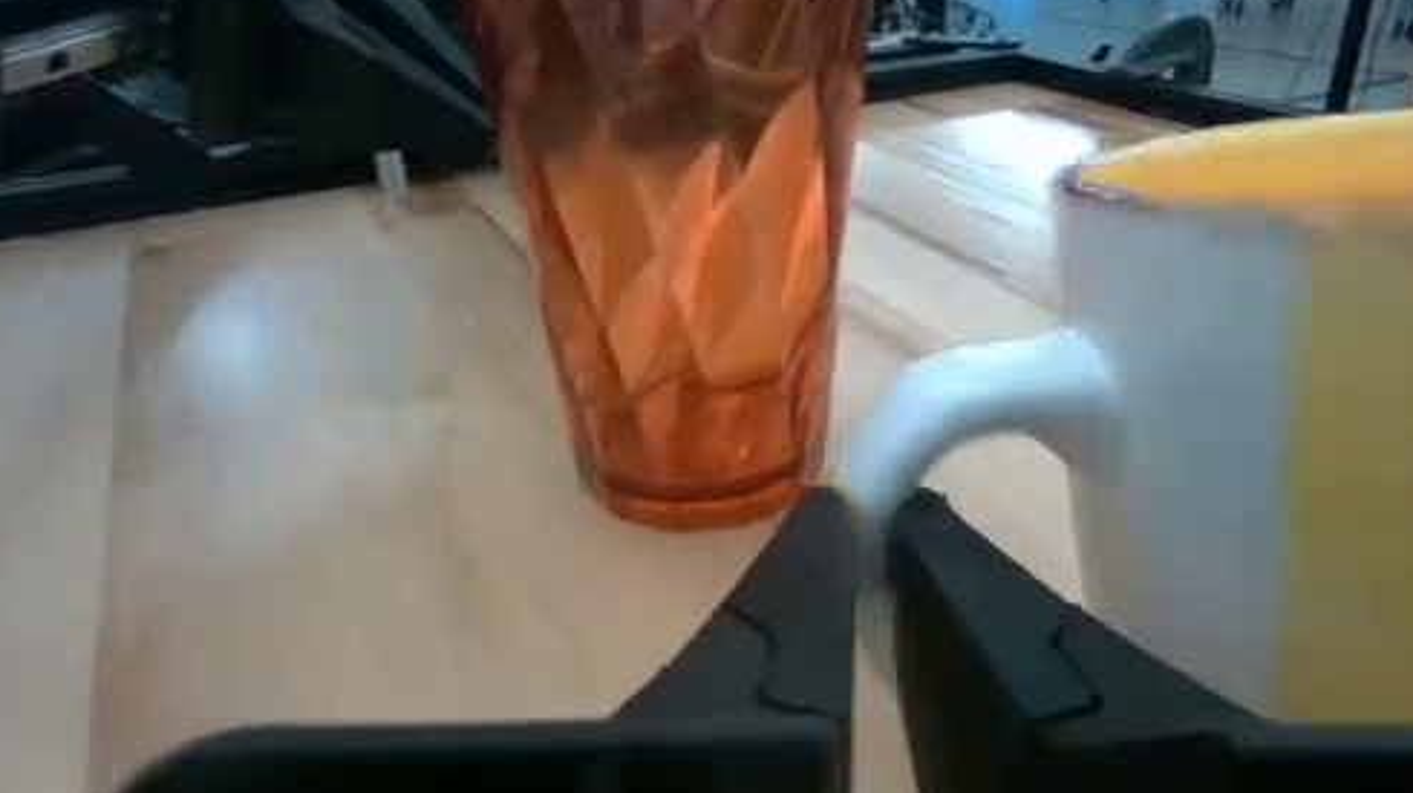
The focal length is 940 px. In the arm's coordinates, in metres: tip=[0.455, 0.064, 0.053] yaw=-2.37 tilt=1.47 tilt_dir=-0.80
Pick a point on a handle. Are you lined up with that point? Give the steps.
Handle: pixel (964, 419)
Spot straight below the gripper: (887, 525)
Gap right in the picture ≈ 0.008 m
Gap up in the picture ≈ 0.000 m
Picture right, in the arm's axes = (cos(yaw), sin(yaw)) = (cos(-2.37), sin(-2.37)) = (-0.717, -0.697)
Picture up, in the arm's axes = (-sin(yaw), cos(yaw)) = (0.697, -0.717)
Move = gap right · picture right + gap up · picture up = 0.008 · (-0.717, -0.697) + 0.000 · (0.697, -0.717) = (-0.006, -0.006) m
Goal = tip + move = (0.455, 0.064) + (-0.006, -0.006) = (0.449, 0.058) m
Length of the move = √((-0.006)² + (-0.006)²) = 0.008 m
Lined up (within 0.02 m)? 0.008 < 0.02, so yes
